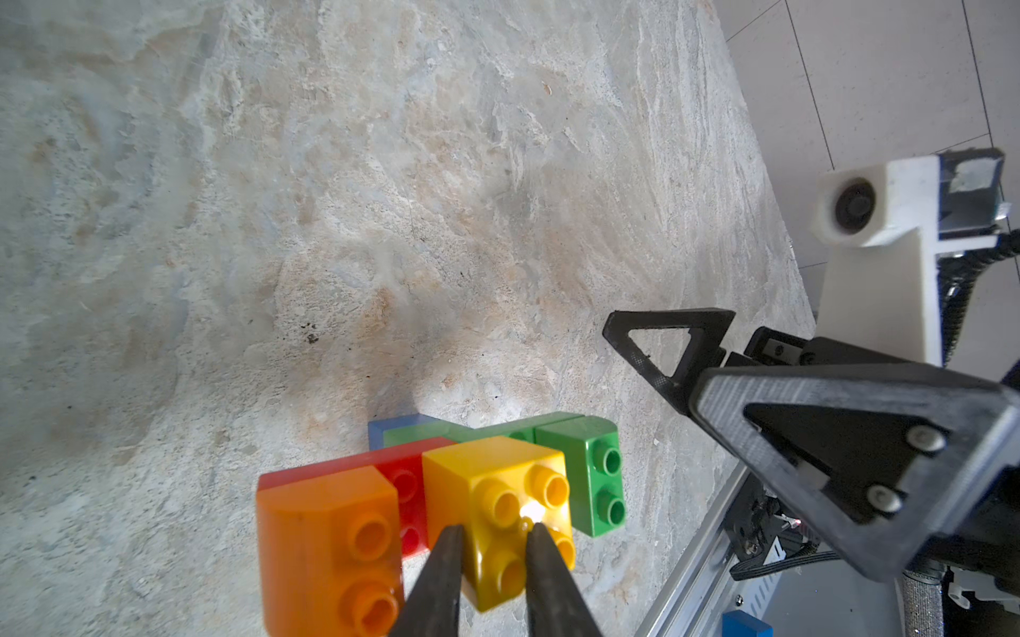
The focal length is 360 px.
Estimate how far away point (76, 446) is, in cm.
14.5
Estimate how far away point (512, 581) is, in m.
0.08
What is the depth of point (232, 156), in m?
0.18
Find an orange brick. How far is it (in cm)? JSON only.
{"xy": [327, 521], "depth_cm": 7.2}
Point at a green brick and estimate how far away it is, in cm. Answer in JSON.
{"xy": [586, 439], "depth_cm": 12.2}
